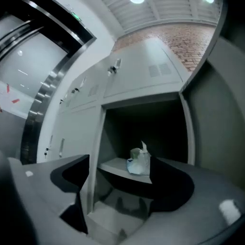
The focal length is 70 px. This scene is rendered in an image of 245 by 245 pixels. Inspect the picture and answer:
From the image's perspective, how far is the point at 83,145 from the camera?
22.9cm

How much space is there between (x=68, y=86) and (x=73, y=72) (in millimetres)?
246

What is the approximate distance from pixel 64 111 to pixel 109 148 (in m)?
0.449

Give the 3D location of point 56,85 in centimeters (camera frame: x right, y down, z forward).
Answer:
(-67.9, -38.2, 53.1)

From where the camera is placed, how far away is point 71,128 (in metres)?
0.305

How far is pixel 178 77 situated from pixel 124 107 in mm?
181

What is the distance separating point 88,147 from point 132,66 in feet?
1.131

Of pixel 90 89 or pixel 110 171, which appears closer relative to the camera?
pixel 110 171

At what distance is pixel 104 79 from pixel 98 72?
0.151 meters

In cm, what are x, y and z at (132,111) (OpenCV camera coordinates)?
(3.5, -3.7, 24.4)

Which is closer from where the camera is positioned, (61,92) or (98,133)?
(98,133)

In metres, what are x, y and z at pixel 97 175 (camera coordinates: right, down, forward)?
(-0.085, 0.187, 0.211)

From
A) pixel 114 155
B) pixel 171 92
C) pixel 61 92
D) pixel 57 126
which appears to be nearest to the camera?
pixel 171 92

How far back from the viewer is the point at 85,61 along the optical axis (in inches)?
34.07

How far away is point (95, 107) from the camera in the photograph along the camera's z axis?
26.0cm

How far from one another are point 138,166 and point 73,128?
0.309 m

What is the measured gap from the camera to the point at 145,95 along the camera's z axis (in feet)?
0.589

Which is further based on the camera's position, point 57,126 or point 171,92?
point 57,126

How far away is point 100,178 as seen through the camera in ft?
0.722

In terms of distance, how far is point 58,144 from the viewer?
1.121 ft

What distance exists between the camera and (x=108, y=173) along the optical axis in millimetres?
258

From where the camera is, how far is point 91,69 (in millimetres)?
469

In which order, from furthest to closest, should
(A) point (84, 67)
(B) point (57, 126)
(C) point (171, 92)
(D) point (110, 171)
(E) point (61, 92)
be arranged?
(A) point (84, 67)
(E) point (61, 92)
(B) point (57, 126)
(D) point (110, 171)
(C) point (171, 92)
